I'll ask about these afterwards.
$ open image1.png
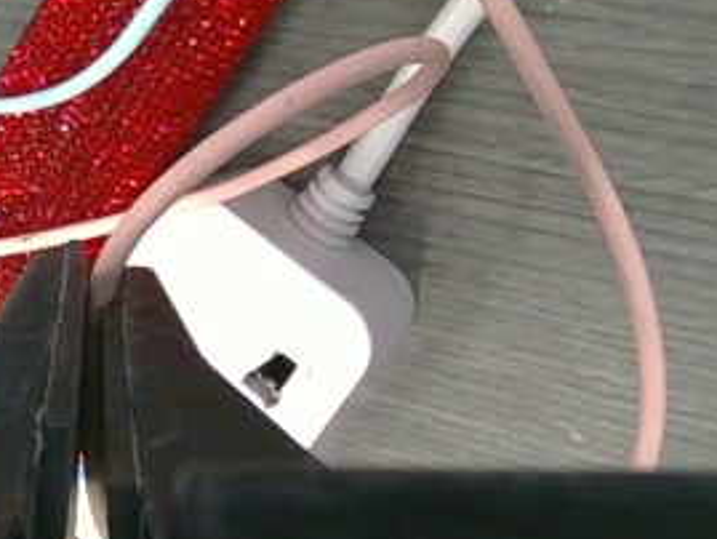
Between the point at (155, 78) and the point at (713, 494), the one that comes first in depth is the point at (713, 494).
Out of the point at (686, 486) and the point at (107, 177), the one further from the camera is the point at (107, 177).
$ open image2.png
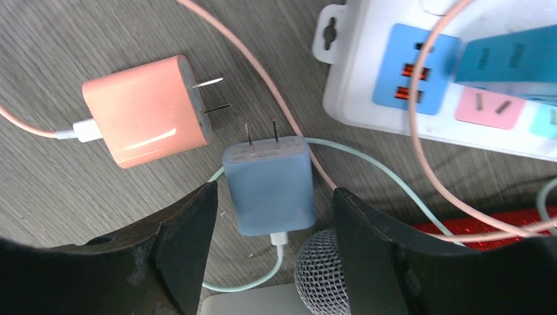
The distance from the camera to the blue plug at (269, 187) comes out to 5 in.
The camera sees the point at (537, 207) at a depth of 7 in.
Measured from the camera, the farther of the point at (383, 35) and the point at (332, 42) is the point at (332, 42).
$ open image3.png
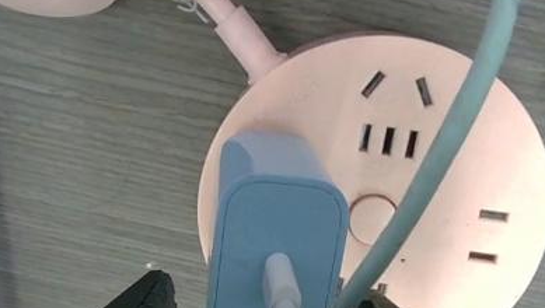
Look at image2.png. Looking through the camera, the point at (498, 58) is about 4 in away.
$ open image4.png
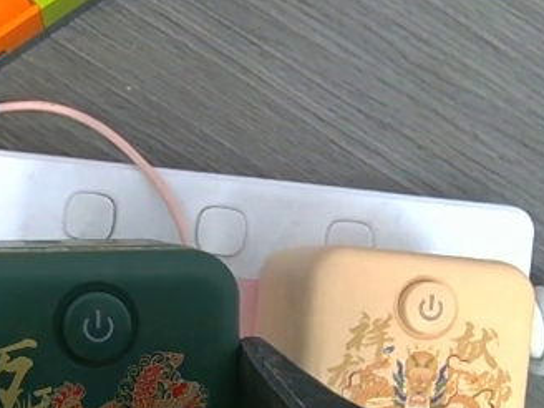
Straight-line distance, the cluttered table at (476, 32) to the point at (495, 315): 5 in.
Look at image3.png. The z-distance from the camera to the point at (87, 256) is 8 in.
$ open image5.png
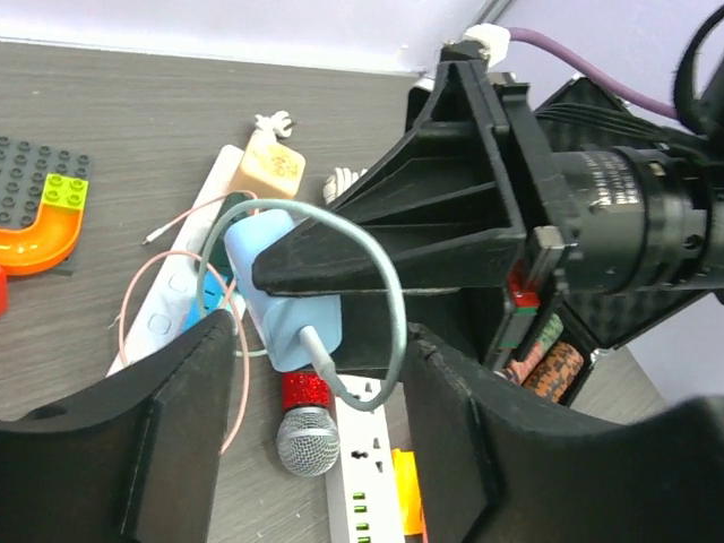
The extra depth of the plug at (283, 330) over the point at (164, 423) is 3 in.
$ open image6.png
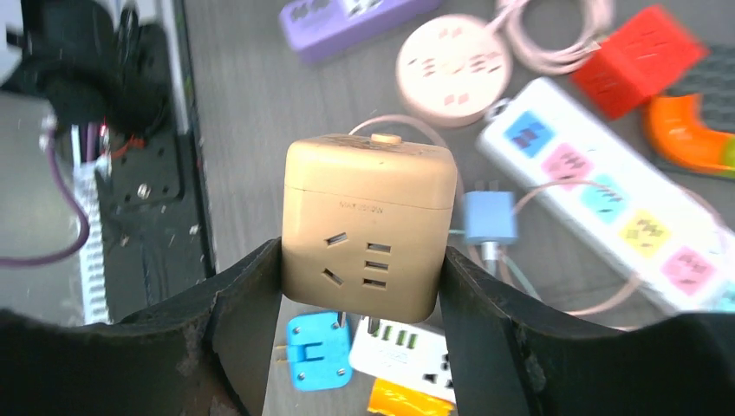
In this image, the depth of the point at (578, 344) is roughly 2 in.
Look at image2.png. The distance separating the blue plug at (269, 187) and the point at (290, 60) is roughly 3 in.
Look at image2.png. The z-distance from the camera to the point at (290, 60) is 6 in.
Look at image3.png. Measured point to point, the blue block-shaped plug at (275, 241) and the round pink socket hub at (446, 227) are 3 in apart.
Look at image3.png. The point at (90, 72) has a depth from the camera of 8 in.
